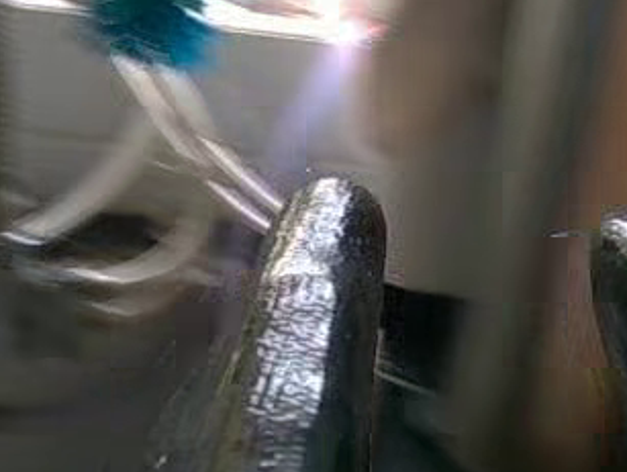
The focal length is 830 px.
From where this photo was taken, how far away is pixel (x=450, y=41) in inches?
about 13.9 inches

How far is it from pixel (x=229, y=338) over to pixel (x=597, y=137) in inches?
about 9.0 inches

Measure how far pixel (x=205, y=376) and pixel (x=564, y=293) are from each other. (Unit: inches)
about 9.4 inches

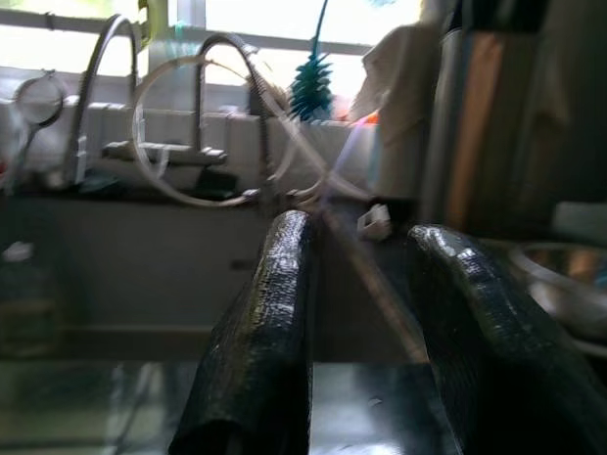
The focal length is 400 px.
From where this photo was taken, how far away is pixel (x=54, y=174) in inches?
about 23.3 inches

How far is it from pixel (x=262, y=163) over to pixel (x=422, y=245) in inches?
about 17.0 inches

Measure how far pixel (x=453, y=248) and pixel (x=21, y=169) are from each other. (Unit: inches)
about 27.4 inches

